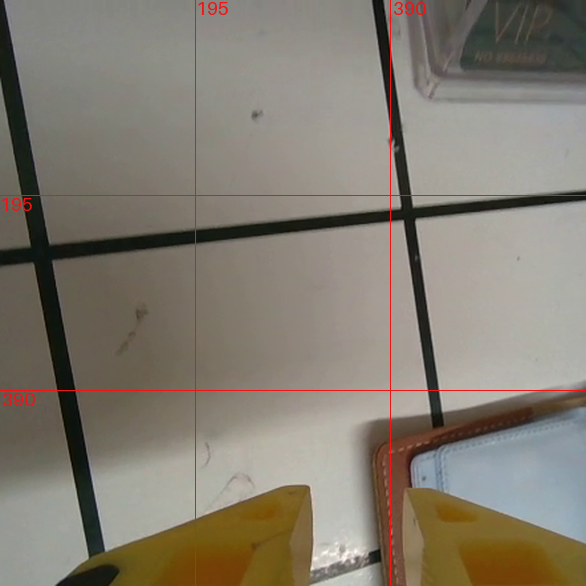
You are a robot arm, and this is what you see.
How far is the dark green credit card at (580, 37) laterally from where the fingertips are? About 2.6 inches right.
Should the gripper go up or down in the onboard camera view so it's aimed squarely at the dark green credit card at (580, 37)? The answer is up.
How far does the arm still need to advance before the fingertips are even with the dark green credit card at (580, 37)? 4.1 inches forward.
